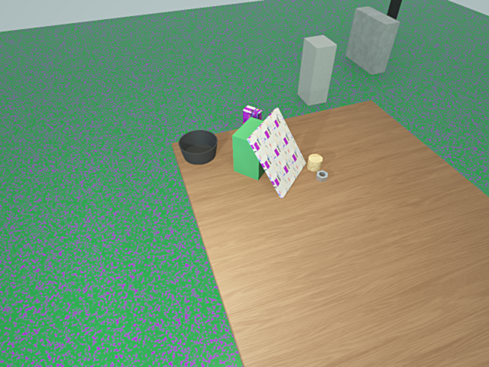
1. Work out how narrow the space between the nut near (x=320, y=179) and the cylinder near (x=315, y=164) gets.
0.6 in
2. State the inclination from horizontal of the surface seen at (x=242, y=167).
90 degrees
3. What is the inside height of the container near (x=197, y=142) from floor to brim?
2.0 in
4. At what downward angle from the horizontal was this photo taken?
45 degrees
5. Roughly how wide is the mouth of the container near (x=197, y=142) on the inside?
4.8 in
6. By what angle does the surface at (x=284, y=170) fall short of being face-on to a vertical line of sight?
57 degrees
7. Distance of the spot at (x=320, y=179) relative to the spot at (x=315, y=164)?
2.0 in
